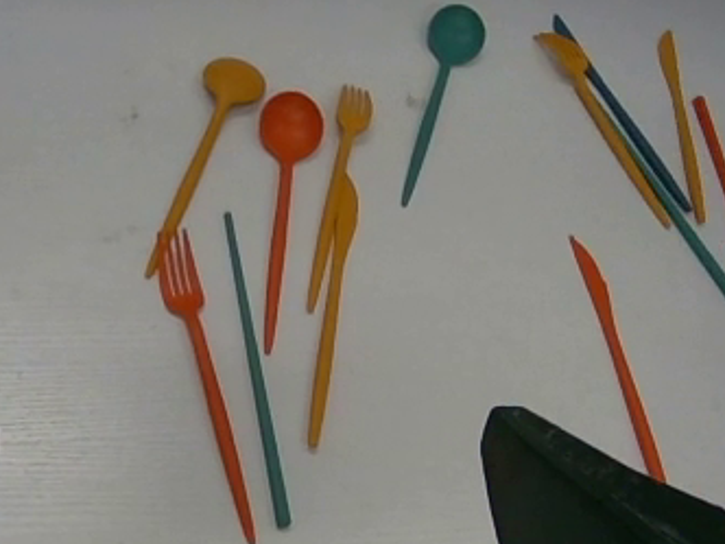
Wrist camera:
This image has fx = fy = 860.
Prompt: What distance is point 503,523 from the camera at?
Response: The distance between the lens and point 503,523 is 0.140 metres.

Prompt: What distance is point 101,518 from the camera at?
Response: The distance between the lens and point 101,518 is 0.397 metres.

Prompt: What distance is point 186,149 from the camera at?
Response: The distance between the lens and point 186,149 is 0.518 metres.

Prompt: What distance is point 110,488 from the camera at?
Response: The distance between the lens and point 110,488 is 0.406 metres.

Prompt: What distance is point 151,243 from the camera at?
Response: The distance between the lens and point 151,243 is 0.479 metres.

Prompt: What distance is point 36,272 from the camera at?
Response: The distance between the lens and point 36,272 is 0.448 metres.

